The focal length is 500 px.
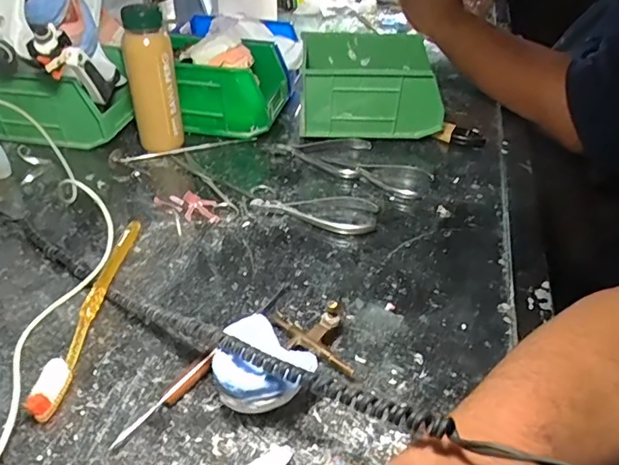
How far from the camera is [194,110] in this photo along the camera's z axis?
61.3cm

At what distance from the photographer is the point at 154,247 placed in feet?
1.486

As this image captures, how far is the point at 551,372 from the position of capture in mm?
274

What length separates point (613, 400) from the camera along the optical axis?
26.6 centimetres

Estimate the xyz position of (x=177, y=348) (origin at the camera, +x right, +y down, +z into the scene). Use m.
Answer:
(-0.095, 0.083, 0.363)

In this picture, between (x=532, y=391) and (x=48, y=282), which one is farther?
(x=48, y=282)

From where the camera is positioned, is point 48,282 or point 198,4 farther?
point 198,4

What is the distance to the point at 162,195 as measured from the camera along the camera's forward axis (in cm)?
51.5

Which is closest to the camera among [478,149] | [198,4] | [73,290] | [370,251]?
[73,290]

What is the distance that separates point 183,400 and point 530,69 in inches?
23.41

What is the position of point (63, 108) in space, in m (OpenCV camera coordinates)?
(-0.274, -0.138, 0.562)

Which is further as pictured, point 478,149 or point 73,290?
point 478,149

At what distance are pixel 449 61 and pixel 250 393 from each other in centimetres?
66.2

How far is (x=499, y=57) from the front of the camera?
69.6 cm

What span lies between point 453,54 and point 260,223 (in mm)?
483

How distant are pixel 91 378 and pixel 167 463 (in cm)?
8.7

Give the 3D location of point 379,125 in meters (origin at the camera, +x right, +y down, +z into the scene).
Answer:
(0.083, -0.127, 0.599)

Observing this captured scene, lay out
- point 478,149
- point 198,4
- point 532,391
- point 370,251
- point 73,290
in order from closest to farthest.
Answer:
point 532,391
point 73,290
point 370,251
point 478,149
point 198,4

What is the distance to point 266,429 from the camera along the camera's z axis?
0.317 metres

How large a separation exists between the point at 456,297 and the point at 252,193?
22.8 cm

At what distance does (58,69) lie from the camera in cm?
48.8

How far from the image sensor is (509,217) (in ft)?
1.625

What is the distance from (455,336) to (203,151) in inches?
14.06
